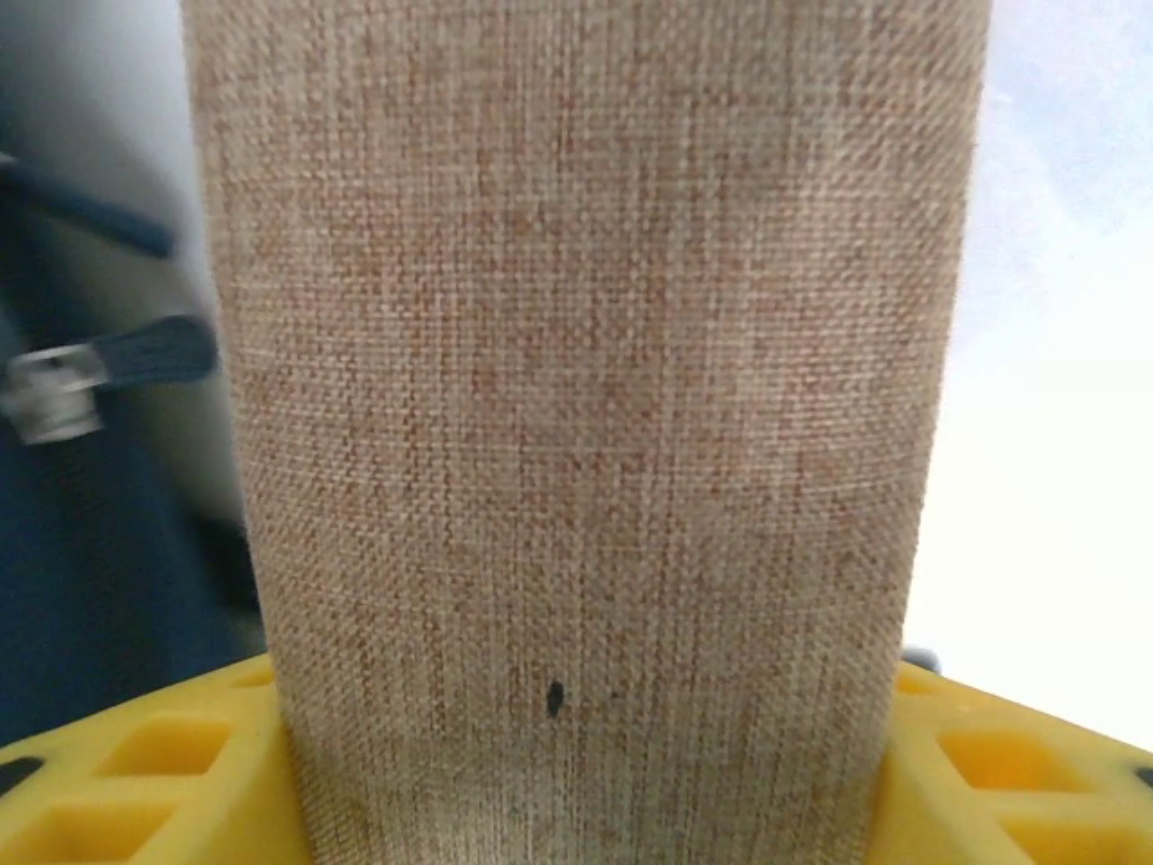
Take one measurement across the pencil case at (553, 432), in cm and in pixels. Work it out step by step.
Real size ≈ 6.1 cm
Endpoints: (238, 432), (934, 432)
Apparent size = 934 − 238 = 696 px
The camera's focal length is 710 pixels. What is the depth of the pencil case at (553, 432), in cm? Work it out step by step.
Distance = focal length × real size / apparent size = 710 × 6.1 / 696 = 6.2 cm
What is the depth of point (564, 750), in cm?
6.6
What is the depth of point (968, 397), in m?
0.123
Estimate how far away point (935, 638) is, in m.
0.135
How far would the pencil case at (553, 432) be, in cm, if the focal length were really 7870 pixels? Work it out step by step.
Distance = focal length × real size / apparent size = 7870 × 6.1 / 696 = 69.0 cm
